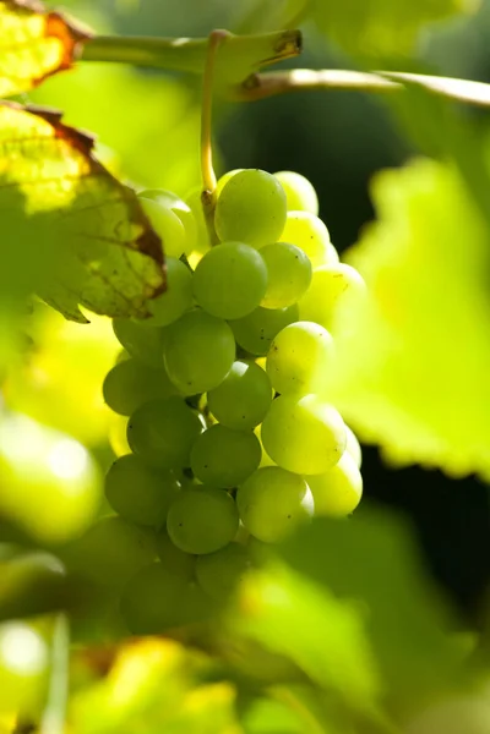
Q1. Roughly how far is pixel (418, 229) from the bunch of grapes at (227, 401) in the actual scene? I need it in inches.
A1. The actual distance between pixel (418, 229) and the bunch of grapes at (227, 401) is close to 4.6 inches.

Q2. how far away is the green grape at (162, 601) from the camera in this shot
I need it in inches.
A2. Measured from the camera, the green grape at (162, 601) is 13.2 inches away.

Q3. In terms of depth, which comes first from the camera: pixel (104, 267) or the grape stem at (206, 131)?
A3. When pixel (104, 267) and the grape stem at (206, 131) are compared by distance to the camera, the closer is pixel (104, 267).

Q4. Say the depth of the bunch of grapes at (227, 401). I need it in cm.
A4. The camera is separated from the bunch of grapes at (227, 401) by 34.3 centimetres.

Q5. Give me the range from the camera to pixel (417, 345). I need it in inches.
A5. Relative to the camera, pixel (417, 345) sits at a depth of 9.0 inches.

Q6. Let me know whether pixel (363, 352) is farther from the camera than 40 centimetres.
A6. No

